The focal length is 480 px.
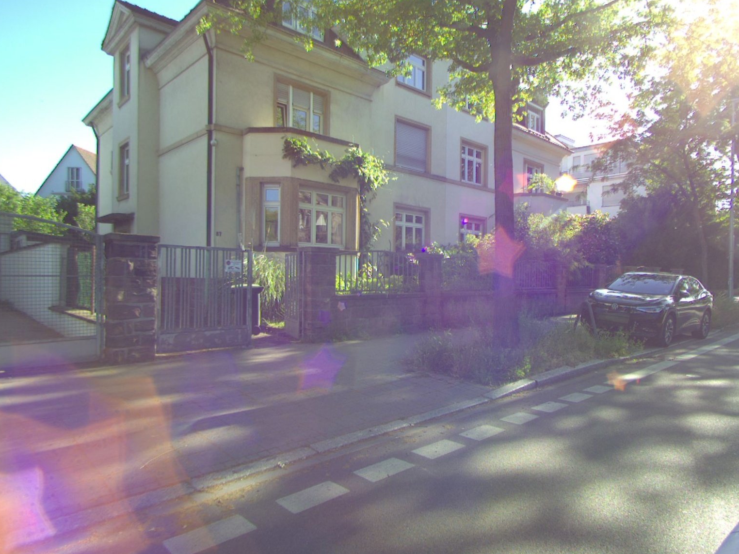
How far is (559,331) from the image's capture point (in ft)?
29.5

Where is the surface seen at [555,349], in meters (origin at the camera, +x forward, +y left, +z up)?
(8.28, -3.22, -1.20)

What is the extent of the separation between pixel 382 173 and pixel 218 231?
613 cm

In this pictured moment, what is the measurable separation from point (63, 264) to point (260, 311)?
4.44 meters

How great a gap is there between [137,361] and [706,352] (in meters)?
10.4

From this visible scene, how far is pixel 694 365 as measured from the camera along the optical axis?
325 inches

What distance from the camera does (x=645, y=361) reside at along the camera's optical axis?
28.0ft

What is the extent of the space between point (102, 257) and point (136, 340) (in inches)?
48.8

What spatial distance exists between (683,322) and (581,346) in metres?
4.18

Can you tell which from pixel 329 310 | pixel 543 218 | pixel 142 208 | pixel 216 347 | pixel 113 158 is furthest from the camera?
pixel 543 218

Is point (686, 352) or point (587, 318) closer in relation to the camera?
point (686, 352)

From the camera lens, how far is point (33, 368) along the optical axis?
658cm

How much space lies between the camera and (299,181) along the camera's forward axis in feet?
44.3

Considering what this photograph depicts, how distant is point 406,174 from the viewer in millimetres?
18257

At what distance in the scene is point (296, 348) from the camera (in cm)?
837

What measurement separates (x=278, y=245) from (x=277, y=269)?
3.22 ft

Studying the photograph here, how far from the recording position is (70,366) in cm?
669

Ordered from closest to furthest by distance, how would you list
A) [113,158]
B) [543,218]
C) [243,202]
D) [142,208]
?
[243,202] → [142,208] → [113,158] → [543,218]

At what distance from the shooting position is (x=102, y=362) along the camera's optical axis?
6.87 metres

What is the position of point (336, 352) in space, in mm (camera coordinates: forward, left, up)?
(8121, 562, -1215)

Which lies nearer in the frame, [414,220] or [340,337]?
[340,337]

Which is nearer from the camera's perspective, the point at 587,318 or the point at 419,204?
the point at 587,318

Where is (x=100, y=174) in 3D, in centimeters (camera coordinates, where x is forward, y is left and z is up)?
(2201, 1224, 449)
